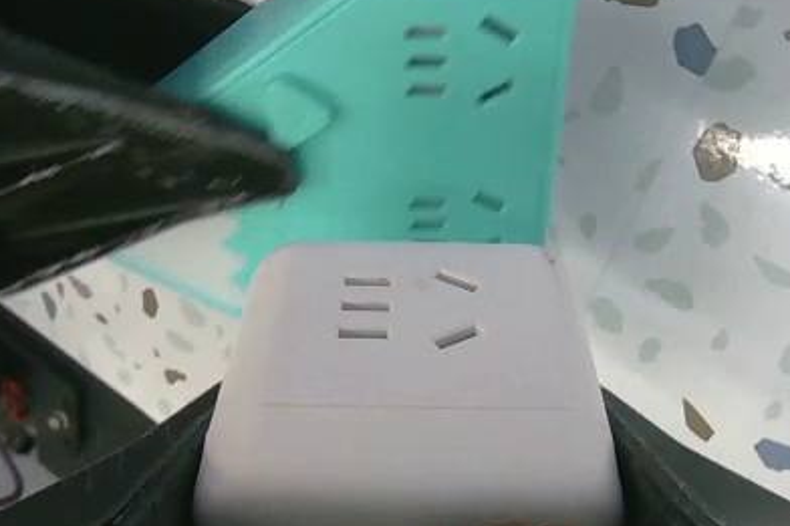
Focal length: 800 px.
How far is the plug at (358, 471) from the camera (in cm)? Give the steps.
Actual size ≈ 5.3 cm
Edges: (203, 469), (618, 475)
Apparent size = √((618 − 203)² + (475 − 469)²) = 415 px
Distance = focal length × actual size / apparent size = 800 × 5.3 / 415 = 10.2 cm
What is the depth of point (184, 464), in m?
0.10
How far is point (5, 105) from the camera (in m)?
0.15
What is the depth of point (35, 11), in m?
0.19
